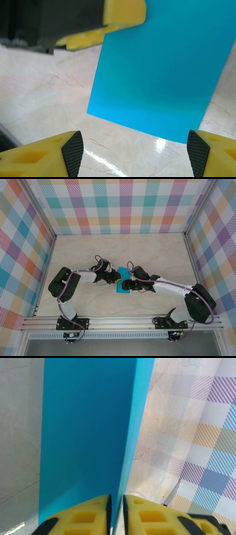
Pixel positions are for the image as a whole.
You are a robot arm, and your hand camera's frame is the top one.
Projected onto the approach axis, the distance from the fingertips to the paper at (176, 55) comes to 2.3in.
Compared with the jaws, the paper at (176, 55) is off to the right.
